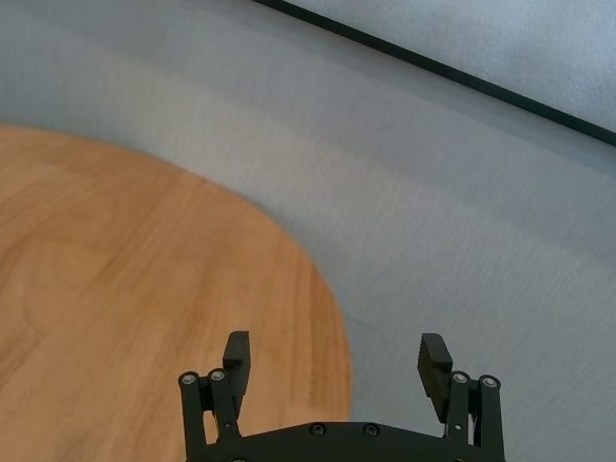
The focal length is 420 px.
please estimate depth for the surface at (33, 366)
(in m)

0.269 m

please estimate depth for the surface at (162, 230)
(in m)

0.451 m

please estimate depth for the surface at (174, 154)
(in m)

0.596 m

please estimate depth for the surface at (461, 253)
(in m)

0.537 m

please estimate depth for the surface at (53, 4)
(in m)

0.556 m

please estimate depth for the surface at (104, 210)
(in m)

0.446 m

